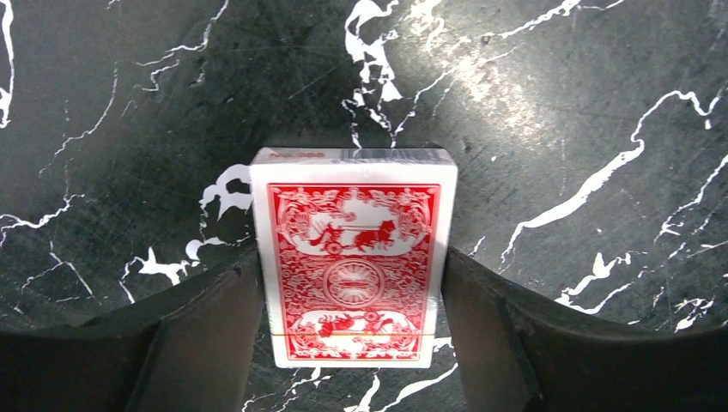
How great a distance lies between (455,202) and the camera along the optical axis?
14.0 cm

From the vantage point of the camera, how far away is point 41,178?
0.136 m

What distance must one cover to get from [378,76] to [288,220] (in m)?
0.055

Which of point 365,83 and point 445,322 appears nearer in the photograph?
point 365,83

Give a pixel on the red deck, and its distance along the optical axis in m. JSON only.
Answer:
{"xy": [352, 249], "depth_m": 0.126}

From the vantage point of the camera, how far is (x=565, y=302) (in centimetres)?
16.3

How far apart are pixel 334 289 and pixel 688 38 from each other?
0.459ft

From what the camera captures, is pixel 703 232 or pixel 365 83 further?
pixel 703 232

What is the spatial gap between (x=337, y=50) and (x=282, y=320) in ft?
0.322

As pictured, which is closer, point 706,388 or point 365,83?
point 706,388

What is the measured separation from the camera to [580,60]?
0.385 ft

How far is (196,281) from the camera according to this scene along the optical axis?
0.332 ft

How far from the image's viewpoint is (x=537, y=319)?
7.6 centimetres

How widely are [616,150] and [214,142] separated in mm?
143

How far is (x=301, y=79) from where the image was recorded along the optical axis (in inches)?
4.73

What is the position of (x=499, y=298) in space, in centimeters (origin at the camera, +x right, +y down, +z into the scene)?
(3.5, 2.2, 9.1)

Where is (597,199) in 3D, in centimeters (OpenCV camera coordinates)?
(9.1, -0.4, 14.0)

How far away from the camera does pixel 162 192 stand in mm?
139
